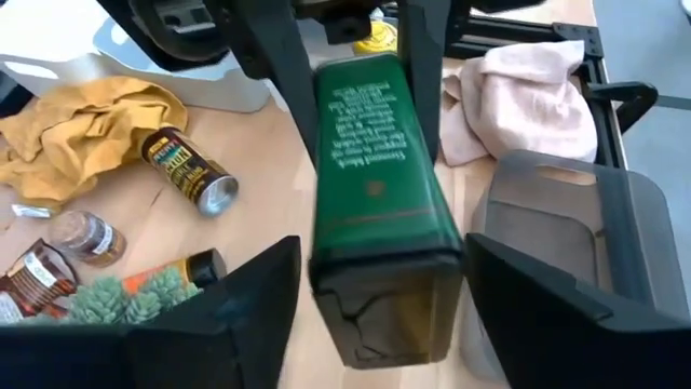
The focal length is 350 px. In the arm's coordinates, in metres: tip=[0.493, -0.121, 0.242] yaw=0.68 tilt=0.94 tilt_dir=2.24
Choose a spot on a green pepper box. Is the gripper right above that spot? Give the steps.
Green pepper box: at (384, 260)
Spot straight below the gripper: (377, 255)
Offset right in the picture ≈ -0.002 m
Offset up in the picture ≈ -0.017 m
Picture right, in the arm's axes = (cos(yaw), sin(yaw)) = (cos(0.68), sin(0.68)) = (0.778, 0.629)
Picture up, in the arm's axes = (-sin(yaw), cos(yaw)) = (-0.629, 0.778)
Move = offset right × picture right + offset up × picture up = -0.002 × (0.778, 0.629) + (-0.017) × (-0.629, 0.778) = (0.009, -0.014) m
Target = tip + move = (0.493, -0.121) + (0.009, -0.014) = (0.502, -0.135) m
Distance to move = √(0.009² + (-0.014)²) = 0.017 m
Lined up (within 0.02 m)? 0.017 < 0.02, so yes
